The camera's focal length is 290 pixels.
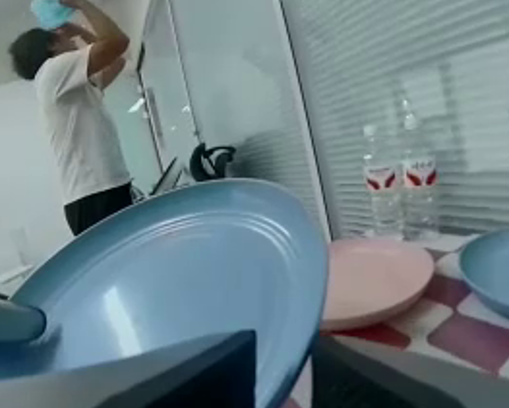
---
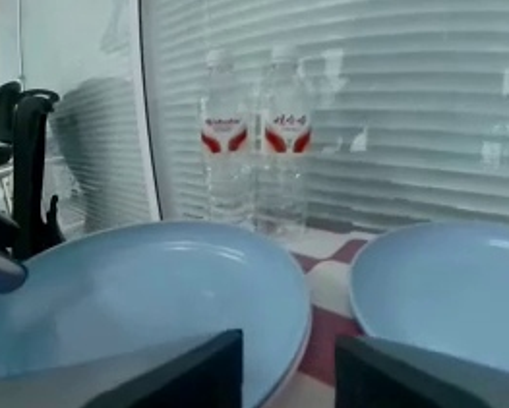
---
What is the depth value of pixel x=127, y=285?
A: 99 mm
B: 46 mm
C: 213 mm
C: 213 mm
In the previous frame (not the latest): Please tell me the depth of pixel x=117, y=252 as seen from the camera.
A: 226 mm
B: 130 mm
A: 226 mm
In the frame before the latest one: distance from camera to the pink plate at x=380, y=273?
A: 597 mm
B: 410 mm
B: 410 mm
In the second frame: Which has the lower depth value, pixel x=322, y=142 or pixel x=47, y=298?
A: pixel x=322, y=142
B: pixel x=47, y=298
B: pixel x=47, y=298
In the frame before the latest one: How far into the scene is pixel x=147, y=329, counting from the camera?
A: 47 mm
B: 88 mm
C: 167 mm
C: 167 mm
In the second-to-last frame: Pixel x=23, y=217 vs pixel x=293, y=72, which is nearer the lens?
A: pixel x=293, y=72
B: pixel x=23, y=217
A: pixel x=293, y=72
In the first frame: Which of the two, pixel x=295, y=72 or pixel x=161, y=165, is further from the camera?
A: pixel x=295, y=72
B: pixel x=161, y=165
B: pixel x=161, y=165
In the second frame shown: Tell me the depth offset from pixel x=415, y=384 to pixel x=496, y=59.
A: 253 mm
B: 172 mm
B: 172 mm
